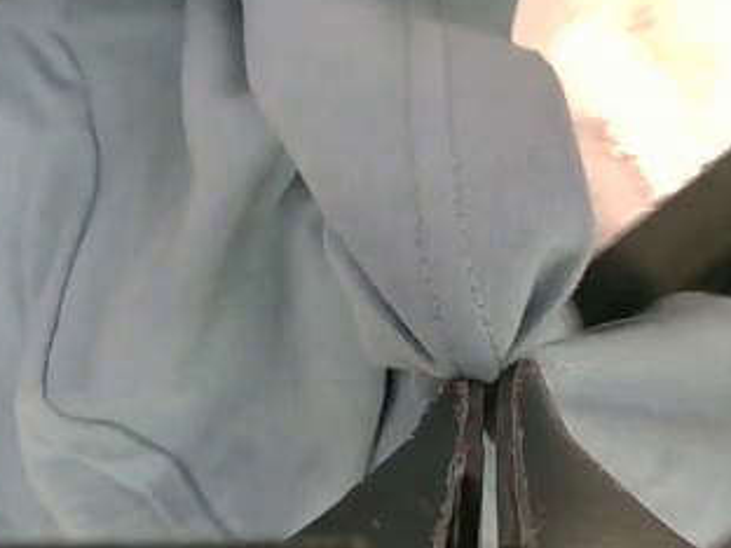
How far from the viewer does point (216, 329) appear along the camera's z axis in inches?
8.20

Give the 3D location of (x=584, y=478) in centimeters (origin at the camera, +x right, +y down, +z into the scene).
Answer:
(2.3, 2.1, 9.4)

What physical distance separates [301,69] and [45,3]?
0.236ft

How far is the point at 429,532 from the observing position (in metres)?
0.08

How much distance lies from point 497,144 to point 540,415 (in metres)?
0.07

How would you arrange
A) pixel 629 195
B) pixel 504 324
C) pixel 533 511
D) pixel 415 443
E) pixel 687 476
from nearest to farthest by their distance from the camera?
1. pixel 533 511
2. pixel 415 443
3. pixel 504 324
4. pixel 687 476
5. pixel 629 195

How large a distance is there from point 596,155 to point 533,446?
180 mm

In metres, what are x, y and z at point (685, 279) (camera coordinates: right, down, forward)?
(0.099, 0.002, 0.274)

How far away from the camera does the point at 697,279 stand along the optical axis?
0.897 feet

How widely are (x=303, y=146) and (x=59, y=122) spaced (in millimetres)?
74

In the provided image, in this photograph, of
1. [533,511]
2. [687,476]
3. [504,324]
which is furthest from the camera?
[687,476]

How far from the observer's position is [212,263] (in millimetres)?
204

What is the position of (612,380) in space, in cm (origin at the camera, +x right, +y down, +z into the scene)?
(5.1, 2.2, 18.4)

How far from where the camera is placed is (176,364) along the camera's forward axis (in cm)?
21.0

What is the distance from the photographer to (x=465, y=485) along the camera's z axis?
3.70 inches

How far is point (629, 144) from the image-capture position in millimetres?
266

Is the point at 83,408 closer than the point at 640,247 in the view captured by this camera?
Yes

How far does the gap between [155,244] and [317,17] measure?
74mm

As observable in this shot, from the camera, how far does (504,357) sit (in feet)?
0.52

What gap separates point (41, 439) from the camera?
8.72 inches

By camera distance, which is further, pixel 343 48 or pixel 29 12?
pixel 29 12

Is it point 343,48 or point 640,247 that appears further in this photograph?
point 640,247

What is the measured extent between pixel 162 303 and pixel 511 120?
8.8 centimetres
